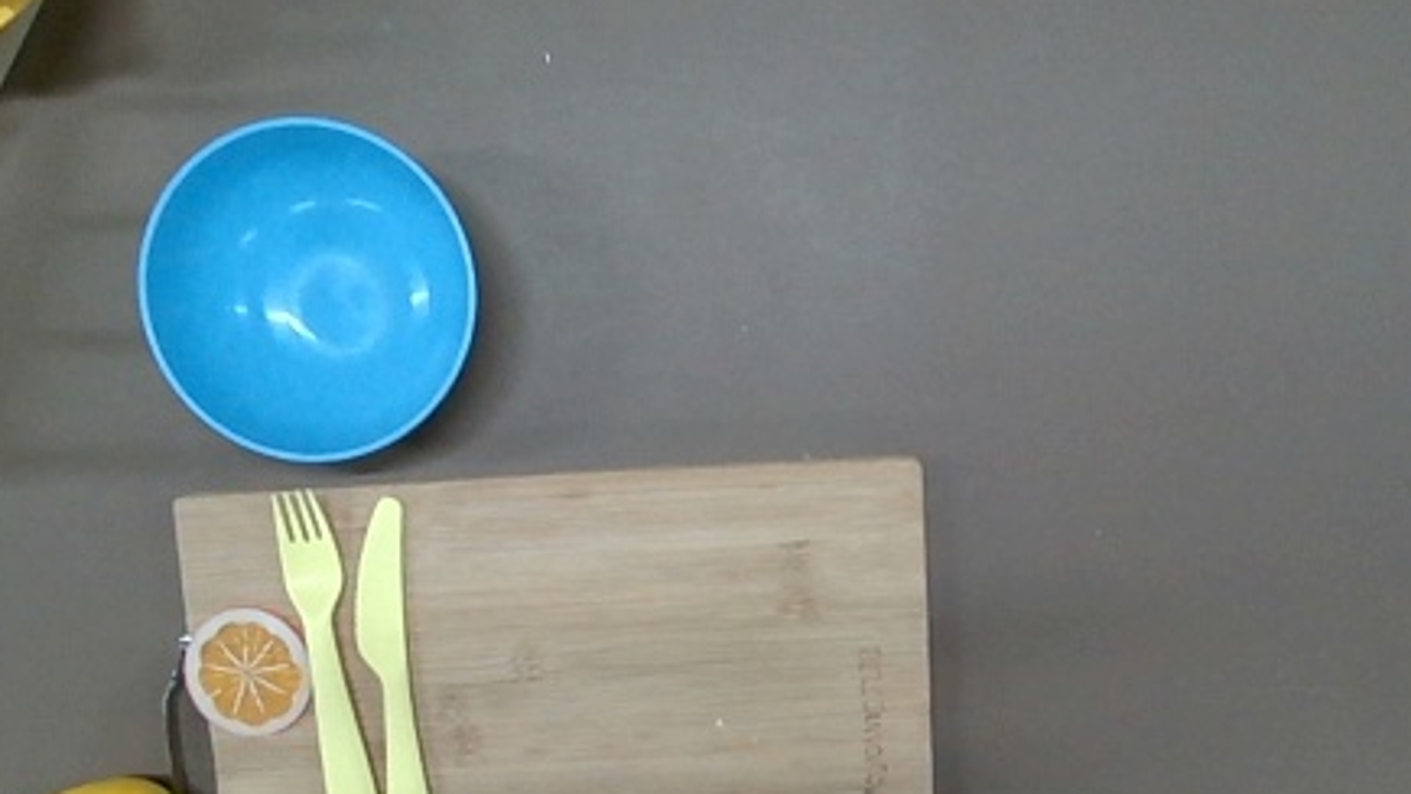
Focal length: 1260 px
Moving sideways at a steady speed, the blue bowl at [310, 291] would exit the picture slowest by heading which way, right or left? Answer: Right
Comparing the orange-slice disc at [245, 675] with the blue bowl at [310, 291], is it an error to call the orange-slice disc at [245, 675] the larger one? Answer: Yes
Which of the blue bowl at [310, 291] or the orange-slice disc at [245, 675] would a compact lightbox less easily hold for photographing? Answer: The blue bowl
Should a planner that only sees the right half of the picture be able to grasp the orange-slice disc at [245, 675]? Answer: No
